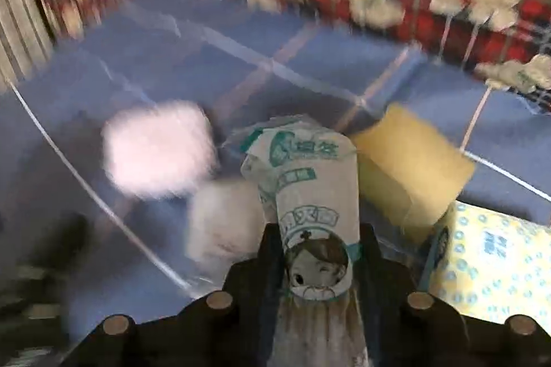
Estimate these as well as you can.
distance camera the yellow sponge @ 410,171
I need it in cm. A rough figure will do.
17 cm
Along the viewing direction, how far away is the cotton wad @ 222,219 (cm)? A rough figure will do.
18 cm
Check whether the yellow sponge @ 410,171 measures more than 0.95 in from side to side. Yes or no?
yes
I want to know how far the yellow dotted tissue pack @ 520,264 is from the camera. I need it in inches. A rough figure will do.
5 in
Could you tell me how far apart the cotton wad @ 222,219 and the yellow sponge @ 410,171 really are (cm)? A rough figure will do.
10 cm
